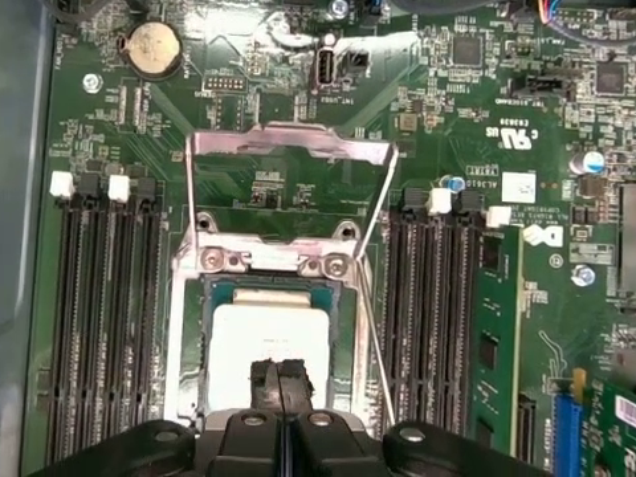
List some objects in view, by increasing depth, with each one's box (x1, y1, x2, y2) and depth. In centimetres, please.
1. blue connector slot: [554, 394, 583, 477], 19.3 cm
2. black memory slot: [77, 201, 110, 450], 19.6 cm
3. metal CPU socket bracket: [164, 123, 399, 419], 19.6 cm
4. black memory slot: [46, 201, 83, 465], 19.6 cm
5. black memory slot: [103, 199, 135, 437], 19.8 cm
6. black memory slot: [131, 200, 160, 425], 19.8 cm

